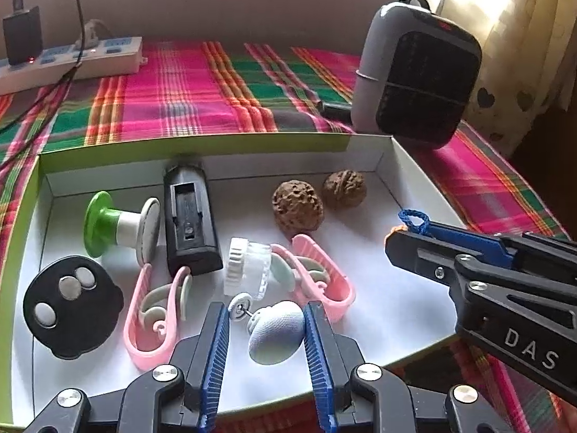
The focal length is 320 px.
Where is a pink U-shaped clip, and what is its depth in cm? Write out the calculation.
Pixel: (339, 294)
Edge pixels: (291, 294), (331, 260)
Span in pixels = √((331 − 291)² + (294 − 260)²) = 52 px
Actual span ≈ 2.6 cm
Depth = focal length × actual span / span in pixels = 320 × 2.6 / 52 = 16.0 cm
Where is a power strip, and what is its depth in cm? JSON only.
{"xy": [115, 55], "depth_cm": 28.6}
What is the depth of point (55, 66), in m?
0.266
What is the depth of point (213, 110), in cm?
26.3
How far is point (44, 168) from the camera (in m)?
0.153
